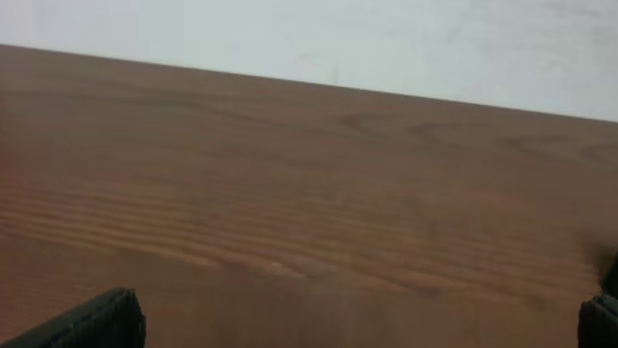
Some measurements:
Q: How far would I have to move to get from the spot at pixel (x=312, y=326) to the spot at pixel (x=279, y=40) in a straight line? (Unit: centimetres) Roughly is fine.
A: roughly 40 centimetres
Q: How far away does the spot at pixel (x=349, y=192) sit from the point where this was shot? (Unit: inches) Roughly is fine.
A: roughly 16 inches
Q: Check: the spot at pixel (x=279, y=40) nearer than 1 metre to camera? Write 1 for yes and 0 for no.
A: 1
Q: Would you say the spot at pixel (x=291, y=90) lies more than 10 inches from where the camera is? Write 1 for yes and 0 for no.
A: 1
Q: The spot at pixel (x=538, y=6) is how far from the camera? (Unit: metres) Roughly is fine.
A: roughly 0.50 metres
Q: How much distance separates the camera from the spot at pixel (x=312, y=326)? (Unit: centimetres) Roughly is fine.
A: roughly 30 centimetres
